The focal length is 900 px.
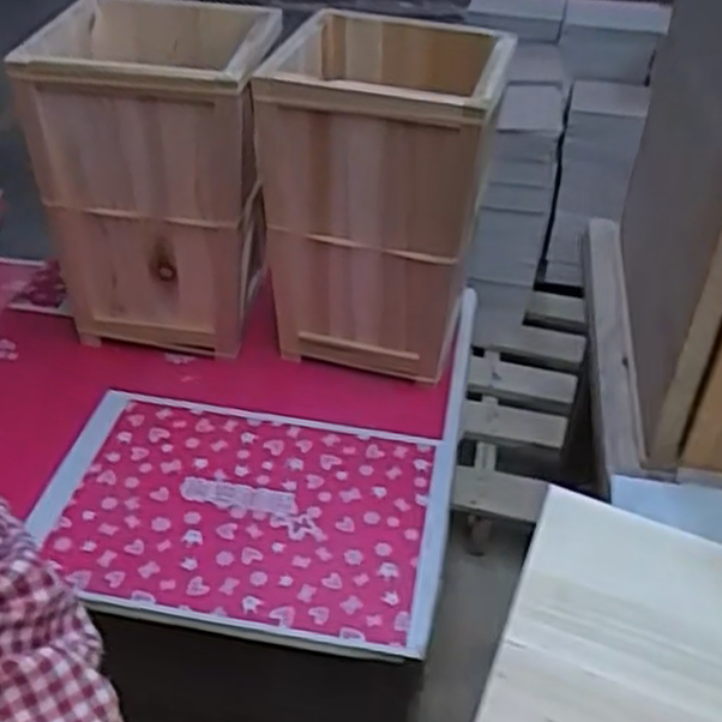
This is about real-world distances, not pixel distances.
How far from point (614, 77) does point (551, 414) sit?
0.70 m

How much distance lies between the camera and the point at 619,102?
1.76 m

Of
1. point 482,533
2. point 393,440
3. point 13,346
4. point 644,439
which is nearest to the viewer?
point 644,439

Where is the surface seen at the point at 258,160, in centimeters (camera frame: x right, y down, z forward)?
(-11.1, -21.7, 96.2)

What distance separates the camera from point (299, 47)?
974mm

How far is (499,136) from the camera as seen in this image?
1.56m

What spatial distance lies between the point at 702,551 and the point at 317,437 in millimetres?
567

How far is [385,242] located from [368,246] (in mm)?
22

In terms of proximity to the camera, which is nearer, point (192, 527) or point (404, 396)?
point (192, 527)

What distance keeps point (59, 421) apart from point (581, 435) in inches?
32.92

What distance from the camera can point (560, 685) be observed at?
0.48 metres

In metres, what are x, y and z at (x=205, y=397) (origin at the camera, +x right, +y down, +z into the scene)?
(-0.189, 0.044, 1.097)

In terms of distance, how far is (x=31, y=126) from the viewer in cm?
96.8

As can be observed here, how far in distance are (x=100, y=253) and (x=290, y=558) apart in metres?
0.44

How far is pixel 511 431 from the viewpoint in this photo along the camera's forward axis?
1.57m

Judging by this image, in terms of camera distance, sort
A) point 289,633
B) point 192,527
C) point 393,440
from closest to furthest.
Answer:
point 289,633 → point 192,527 → point 393,440

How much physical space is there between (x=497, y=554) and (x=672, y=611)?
37.39 inches

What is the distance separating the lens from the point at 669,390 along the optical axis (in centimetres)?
60.5

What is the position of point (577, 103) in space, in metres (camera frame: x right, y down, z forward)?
(0.441, -0.524, 1.807)

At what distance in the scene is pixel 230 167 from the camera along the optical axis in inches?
37.29

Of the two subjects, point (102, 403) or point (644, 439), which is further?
point (102, 403)

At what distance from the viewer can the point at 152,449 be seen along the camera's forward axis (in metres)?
1.02
